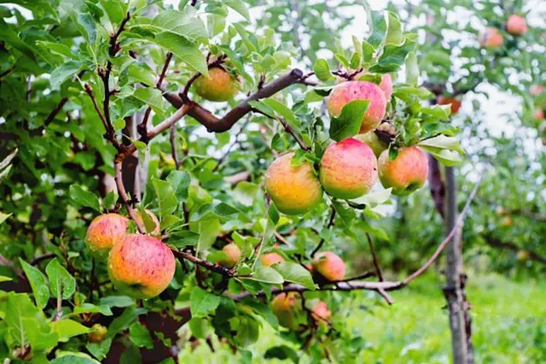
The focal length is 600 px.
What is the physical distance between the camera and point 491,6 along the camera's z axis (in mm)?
2012

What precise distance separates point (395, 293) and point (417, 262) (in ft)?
8.49

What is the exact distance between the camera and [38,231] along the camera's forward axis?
5.03 ft

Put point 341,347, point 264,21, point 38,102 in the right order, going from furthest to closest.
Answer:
1. point 264,21
2. point 341,347
3. point 38,102

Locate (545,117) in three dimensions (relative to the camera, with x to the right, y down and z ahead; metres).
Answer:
(1.53, -0.36, 3.37)

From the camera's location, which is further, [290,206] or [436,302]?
[436,302]

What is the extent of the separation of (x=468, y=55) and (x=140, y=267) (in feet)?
4.90

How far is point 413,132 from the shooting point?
89 cm

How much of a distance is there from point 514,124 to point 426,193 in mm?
867

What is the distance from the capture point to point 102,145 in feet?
4.19

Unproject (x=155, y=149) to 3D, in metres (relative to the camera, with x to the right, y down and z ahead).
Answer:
(-0.26, -0.07, 1.31)

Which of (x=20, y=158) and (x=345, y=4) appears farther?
(x=345, y=4)

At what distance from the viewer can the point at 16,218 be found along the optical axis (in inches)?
56.3

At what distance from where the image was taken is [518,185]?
3.86 m

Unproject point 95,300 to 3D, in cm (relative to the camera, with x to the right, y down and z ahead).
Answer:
(-30, 20, 103)

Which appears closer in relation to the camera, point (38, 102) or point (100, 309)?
point (100, 309)

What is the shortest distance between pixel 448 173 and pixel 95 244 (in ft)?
4.35

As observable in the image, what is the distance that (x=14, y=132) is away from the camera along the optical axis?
1.14 meters

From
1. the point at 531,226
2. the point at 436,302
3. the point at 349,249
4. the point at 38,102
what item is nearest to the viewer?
the point at 38,102

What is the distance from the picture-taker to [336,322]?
145cm

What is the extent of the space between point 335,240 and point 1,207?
0.74 metres

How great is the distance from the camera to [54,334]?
0.61 meters

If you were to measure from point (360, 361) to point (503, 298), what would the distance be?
5.64 meters
